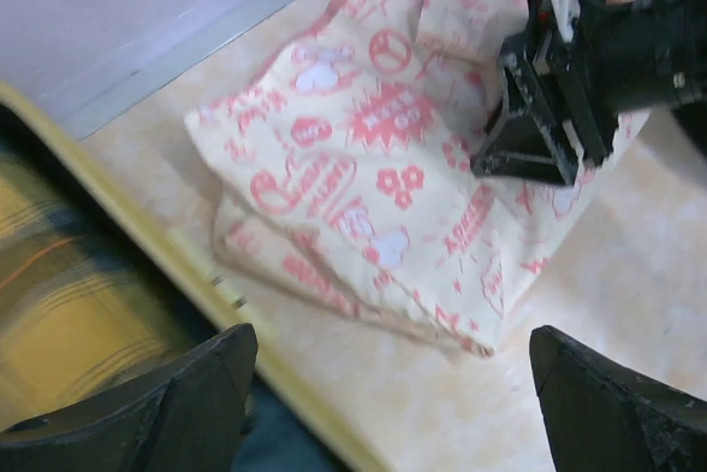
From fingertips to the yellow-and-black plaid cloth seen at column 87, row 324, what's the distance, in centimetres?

Roughly 12.6 centimetres.

